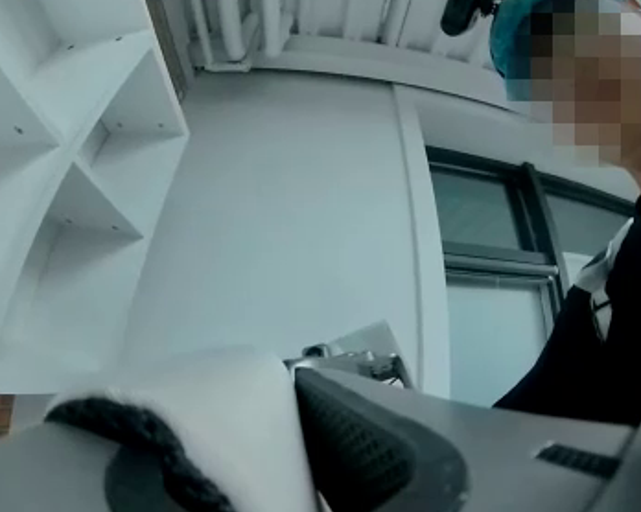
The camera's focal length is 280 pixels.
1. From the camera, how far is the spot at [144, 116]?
22.1 in.
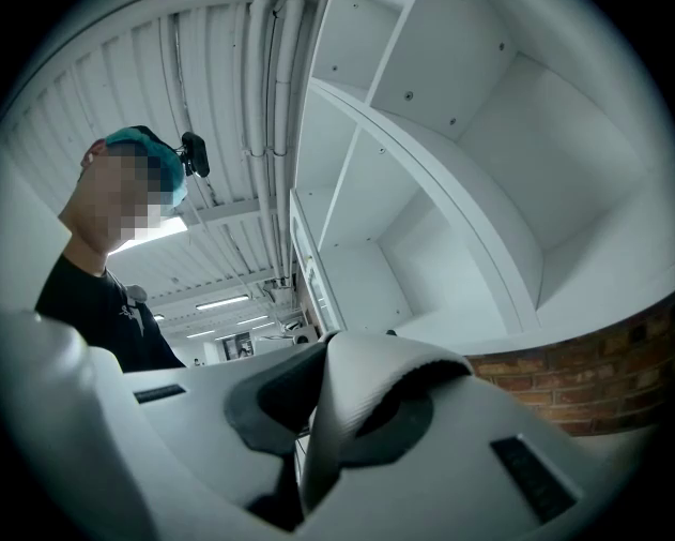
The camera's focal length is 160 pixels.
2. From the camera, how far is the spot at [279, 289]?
141.1 in.
